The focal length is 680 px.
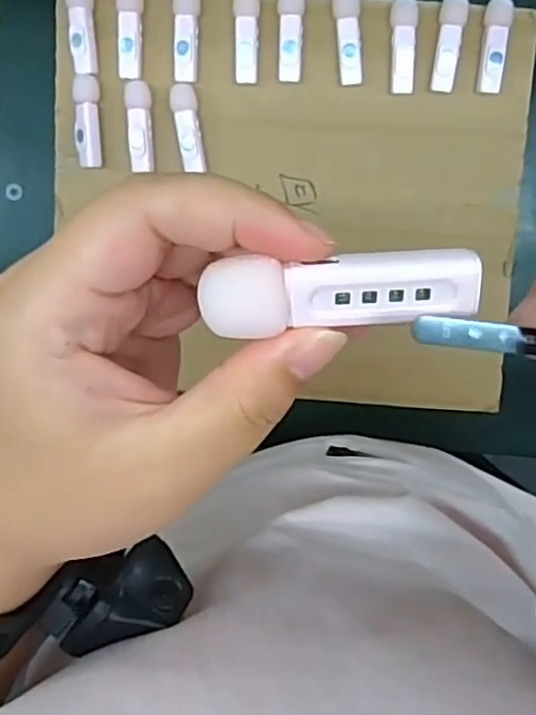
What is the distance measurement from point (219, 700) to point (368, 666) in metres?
0.050

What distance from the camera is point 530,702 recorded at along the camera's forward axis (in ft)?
0.712

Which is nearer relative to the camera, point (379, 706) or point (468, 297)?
point (468, 297)

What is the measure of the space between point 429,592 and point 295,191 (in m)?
0.325

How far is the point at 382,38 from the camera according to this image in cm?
46.5

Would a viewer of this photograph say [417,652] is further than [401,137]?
No

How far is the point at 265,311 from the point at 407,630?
0.145 m

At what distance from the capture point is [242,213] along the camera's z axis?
147 millimetres

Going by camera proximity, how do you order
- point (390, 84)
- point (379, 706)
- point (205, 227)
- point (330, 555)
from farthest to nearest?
point (390, 84)
point (330, 555)
point (379, 706)
point (205, 227)

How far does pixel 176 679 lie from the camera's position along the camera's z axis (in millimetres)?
222

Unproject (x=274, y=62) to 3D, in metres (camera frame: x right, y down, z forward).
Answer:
(0.005, -0.213, 0.476)

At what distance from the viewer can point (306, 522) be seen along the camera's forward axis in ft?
1.018

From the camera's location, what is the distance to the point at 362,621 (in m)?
0.246

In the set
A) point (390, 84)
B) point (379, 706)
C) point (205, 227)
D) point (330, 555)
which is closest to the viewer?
point (205, 227)

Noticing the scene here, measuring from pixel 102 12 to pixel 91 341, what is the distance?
0.410 m

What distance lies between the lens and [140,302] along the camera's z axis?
16.6 centimetres

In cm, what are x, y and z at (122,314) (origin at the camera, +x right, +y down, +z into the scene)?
(-3.4, -1.1, 16.1)

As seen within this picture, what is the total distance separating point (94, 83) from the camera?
49.0cm

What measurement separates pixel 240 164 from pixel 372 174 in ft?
0.324

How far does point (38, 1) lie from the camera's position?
54.7 cm

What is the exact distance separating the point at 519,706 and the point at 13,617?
0.166 meters

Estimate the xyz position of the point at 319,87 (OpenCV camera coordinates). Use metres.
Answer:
(0.038, -0.196, 0.480)

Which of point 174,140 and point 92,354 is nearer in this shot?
point 92,354
